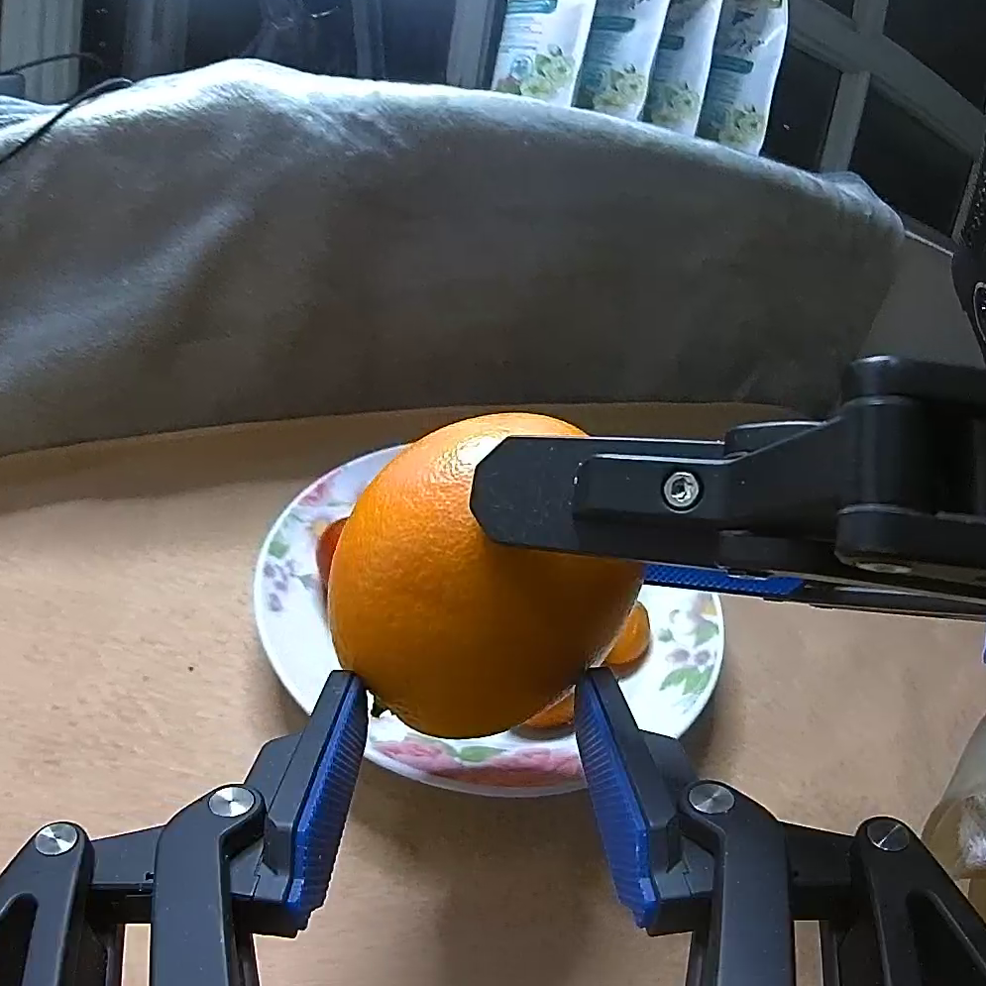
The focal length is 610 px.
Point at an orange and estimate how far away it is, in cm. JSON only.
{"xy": [470, 635], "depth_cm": 10.9}
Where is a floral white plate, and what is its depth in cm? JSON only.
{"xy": [668, 689], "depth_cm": 20.5}
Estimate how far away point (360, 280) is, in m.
0.269
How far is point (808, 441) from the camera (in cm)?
5.9
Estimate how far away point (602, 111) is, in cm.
41.1
